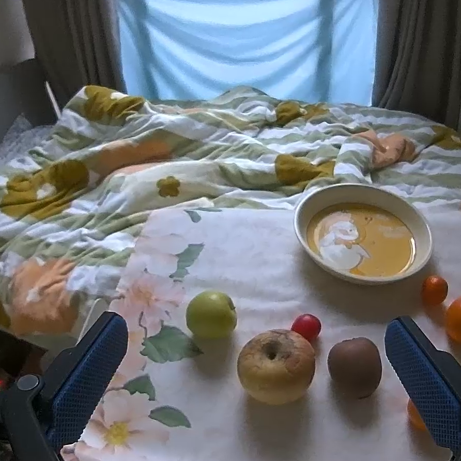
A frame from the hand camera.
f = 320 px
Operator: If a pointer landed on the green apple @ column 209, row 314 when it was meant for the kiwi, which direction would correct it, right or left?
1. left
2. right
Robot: 2. right
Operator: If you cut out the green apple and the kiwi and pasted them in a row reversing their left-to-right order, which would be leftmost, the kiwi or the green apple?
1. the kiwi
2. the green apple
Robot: 1. the kiwi
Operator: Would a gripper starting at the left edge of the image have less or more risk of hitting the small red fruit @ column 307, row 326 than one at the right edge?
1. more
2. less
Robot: 2. less
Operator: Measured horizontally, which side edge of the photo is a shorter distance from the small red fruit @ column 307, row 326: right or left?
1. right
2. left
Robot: 1. right
